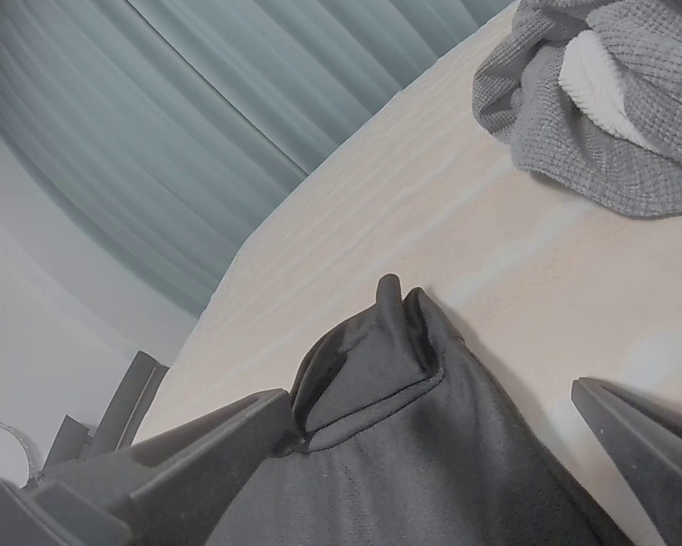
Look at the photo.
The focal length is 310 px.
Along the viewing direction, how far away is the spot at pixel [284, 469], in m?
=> Roughly 0.154 m.
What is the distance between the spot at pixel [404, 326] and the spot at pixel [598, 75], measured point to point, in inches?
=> Roughly 5.5 in.
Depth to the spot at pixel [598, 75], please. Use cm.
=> Roughly 8.2 cm.
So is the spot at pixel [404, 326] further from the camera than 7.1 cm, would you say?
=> Yes.
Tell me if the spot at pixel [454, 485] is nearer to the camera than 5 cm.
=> No.
